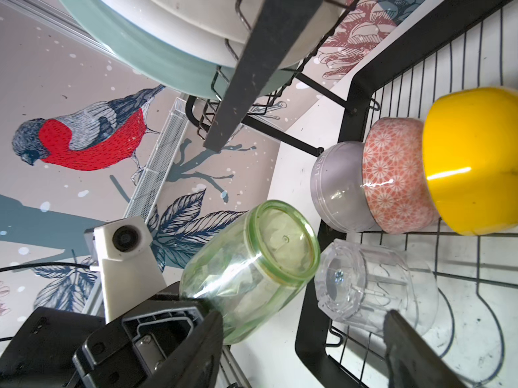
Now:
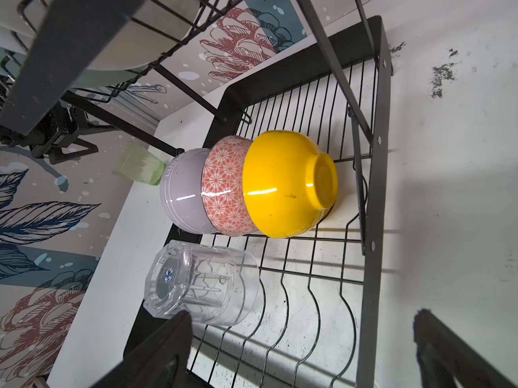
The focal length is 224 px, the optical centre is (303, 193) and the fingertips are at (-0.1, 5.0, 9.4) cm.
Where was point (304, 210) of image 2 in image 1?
out of view
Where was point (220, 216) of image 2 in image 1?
[386, 211]
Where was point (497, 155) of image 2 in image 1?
out of view
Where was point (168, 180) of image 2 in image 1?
[319, 179]
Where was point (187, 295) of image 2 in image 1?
[364, 300]
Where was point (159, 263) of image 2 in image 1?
[325, 263]
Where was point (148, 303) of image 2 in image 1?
[323, 304]
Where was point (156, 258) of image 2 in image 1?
[320, 258]
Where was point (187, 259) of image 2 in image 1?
[359, 260]
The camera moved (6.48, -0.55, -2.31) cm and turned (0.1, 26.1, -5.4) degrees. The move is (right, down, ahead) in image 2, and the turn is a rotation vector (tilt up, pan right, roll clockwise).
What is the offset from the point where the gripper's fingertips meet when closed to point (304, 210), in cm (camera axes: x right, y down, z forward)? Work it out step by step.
In image 1: out of view, so can't triangulate
Estimated depth: about 20.6 cm
Right of the camera = (x - centre x) * depth / focal length = (304 - 303) * 20.6 / 224 = 0.1 cm
Down from the camera = (y - centre y) * depth / focal length = (210 - 193) * 20.6 / 224 = 1.6 cm
Offset = (right, down, depth) - fingertips = (0.1, 1.6, 20.6) - (-0.1, 5.0, 9.4) = (0.2, -3.4, 11.2) cm
Between the fingers? no
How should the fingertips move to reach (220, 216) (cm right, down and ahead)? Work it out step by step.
In image 1: (386, 211)
Lens distortion: small
With the camera's turn undone = (386, 211) rotated by (-0.1, -26.1, 5.4) degrees = (279, 213)
Shift in x = 279 - 220 = 59 px
Pixels from centre = 279 - 303 = -24 px
Depth = (focal length * move right - pixels from centre * move ahead) / shift = (224 * 6.48 - (-24) * (-2.31)) / 59 = (1451.52 - 55.44) / 59 = 1396.08 / 59 = 23.7 cm
Right of the camera = (x - centre x) * depth / focal length = (220 - 303) * 23.7 / 224 = -8.8 cm
Down from the camera = (y - centre y) * depth / focal length = (216 - 193) * 23.7 / 224 = 2.4 cm
Offset = (right, down, depth) - fingertips = (-8.8, 2.4, 23.7) - (-0.1, 5.0, 9.4) = (-8.7, -2.6, 14.3) cm
Between the fingers? no
